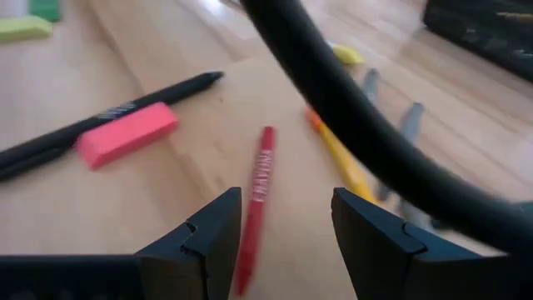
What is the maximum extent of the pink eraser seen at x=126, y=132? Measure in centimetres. ~5.1 cm.
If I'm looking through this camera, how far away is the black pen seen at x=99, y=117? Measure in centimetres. ~14.5 cm.
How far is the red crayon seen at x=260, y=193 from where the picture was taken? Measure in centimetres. ~13.2 cm.
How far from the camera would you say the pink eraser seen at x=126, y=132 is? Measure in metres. ~0.142 m.
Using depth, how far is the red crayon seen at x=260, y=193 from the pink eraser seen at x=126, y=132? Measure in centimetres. ~7.7 cm.
